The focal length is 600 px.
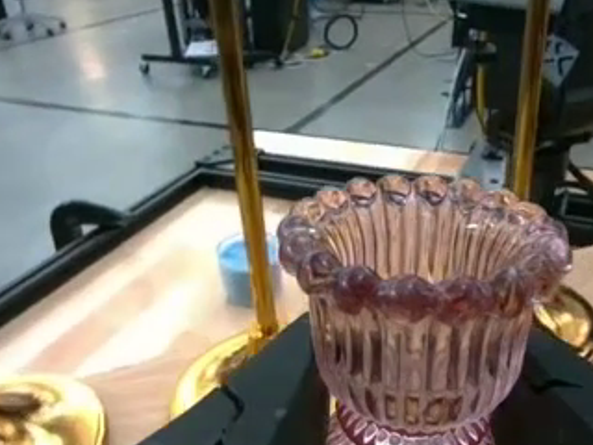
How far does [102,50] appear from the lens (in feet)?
16.247

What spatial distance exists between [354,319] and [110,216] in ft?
1.800

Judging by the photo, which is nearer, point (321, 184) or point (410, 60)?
point (321, 184)

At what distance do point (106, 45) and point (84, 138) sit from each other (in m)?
2.090

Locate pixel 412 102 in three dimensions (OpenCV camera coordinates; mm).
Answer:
(665, -680, 3384)

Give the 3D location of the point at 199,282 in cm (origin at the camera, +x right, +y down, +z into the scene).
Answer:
(-8.2, 5.2, 52.7)

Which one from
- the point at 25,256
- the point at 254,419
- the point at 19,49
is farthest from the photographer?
the point at 19,49

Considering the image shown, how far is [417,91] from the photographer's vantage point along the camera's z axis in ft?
11.628

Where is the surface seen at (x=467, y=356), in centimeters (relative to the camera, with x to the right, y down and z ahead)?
(2.1, 1.7, 7.2)

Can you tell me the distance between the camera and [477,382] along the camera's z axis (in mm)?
76

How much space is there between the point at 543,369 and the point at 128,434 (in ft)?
0.454

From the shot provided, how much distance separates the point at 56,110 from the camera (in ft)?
12.179

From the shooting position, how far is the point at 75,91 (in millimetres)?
4035

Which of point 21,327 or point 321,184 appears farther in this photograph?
point 321,184

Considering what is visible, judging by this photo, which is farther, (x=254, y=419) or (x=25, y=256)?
(x=25, y=256)

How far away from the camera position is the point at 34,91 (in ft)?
13.430

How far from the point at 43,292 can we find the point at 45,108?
140.23 inches

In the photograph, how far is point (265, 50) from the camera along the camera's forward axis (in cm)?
431.4

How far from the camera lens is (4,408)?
0.176m

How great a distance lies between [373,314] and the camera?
0.233ft

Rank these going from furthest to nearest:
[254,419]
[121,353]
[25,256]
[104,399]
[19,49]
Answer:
[19,49] > [25,256] > [121,353] > [104,399] > [254,419]

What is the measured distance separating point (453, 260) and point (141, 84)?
4.203 m

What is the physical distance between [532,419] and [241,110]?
0.333 ft
